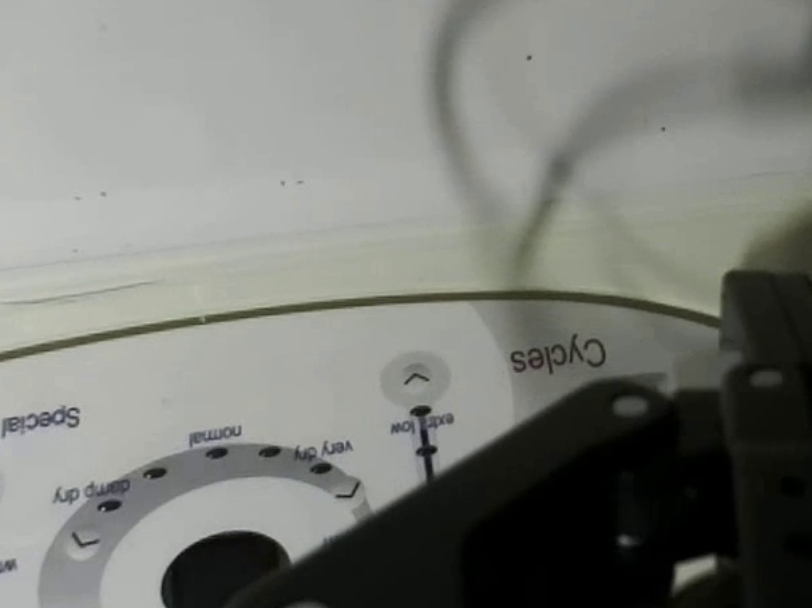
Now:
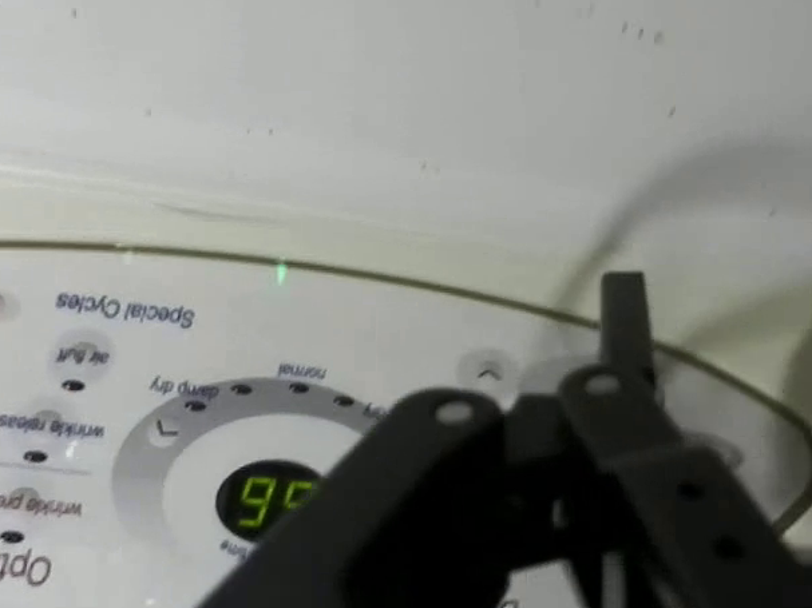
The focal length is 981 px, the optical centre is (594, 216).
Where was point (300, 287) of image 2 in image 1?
[186, 347]
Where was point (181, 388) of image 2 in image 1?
[88, 491]
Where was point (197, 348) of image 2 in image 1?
[92, 444]
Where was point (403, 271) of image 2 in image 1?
[294, 300]
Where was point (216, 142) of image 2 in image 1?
[47, 220]
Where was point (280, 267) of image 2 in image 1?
[157, 332]
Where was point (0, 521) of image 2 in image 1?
out of view
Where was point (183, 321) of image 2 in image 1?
[69, 420]
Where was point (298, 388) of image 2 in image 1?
[216, 453]
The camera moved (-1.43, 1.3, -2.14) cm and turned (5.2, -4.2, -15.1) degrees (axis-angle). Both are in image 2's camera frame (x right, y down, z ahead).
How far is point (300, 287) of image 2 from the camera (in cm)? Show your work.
Match in image 1: (186, 347)
Lens distortion: small
Without the rotation = (186, 347) rotated by (-5.2, 4.2, 15.1) degrees = (232, 332)
Parallax in x = 232 - 300 = -68 px
Pixels from centre = 232 - 594 = -362 px
Depth = (focal length × move right - pixels from centre × move ahead) / parallax = (981 × (-1.43) - (-362) × (-2.14)) / (-68) = (-1402.83 - 774.68) / (-68) = -2177.51 / (-68) = 32.0 cm
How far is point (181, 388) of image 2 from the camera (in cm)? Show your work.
Match in image 1: (88, 491)
Lens distortion: small
Without the rotation = (88, 491) rotated by (-5.2, 4.2, 15.1) degrees = (101, 445)
Parallax in x = 101 - 181 = -80 px
Pixels from centre = 101 - 594 = -493 px
Depth = (focal length × move right - pixels from centre × move ahead) / parallax = (981 × (-1.43) - (-493) × (-2.14)) / (-80) = (-1402.83 - 1055.02) / (-80) = -2457.85 / (-80) = 30.7 cm
